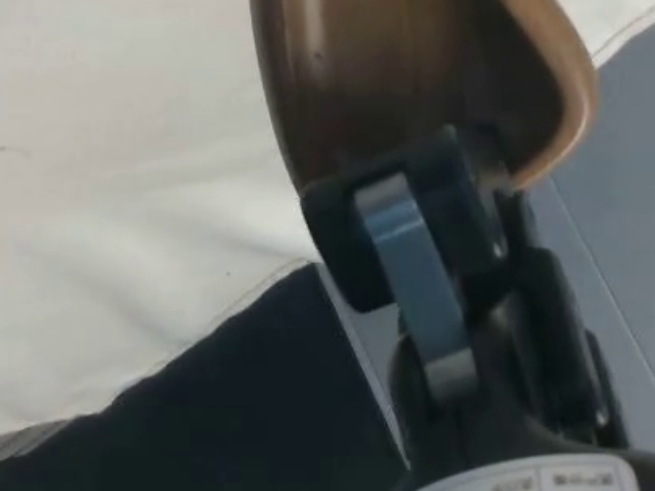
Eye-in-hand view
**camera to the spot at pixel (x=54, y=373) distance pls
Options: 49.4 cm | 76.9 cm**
76.9 cm

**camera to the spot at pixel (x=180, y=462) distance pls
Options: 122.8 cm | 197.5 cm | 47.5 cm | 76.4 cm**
122.8 cm

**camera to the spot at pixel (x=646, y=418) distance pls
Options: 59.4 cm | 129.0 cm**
129.0 cm

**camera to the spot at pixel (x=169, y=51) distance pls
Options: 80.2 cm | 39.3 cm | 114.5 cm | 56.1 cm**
39.3 cm

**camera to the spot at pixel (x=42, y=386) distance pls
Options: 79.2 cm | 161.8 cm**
79.2 cm

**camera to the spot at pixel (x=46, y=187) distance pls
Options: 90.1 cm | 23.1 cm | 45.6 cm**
45.6 cm

